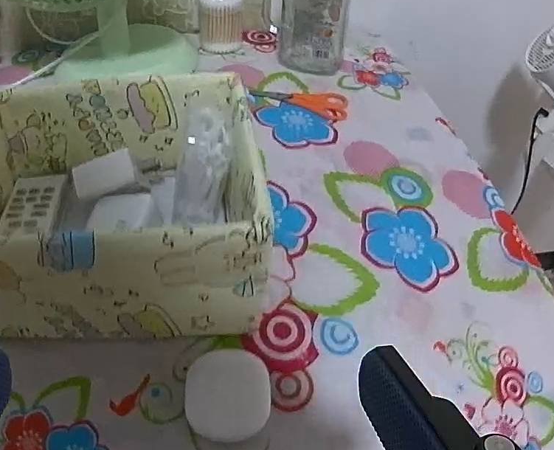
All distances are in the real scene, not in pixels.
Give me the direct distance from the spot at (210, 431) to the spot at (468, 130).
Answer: About 797 mm
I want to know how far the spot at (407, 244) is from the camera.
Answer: About 347 mm
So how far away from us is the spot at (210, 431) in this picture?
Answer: About 221 mm
